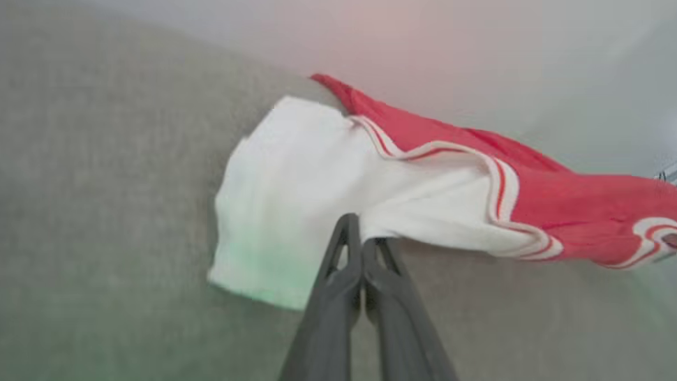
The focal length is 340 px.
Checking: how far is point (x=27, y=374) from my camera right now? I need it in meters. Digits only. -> 0.099
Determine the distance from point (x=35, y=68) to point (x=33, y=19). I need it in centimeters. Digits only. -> 3.8
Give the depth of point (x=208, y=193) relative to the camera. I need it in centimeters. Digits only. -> 15.8
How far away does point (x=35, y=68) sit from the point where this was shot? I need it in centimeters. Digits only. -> 15.7
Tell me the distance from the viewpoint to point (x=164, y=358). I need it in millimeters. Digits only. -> 116
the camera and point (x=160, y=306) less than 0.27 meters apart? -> yes
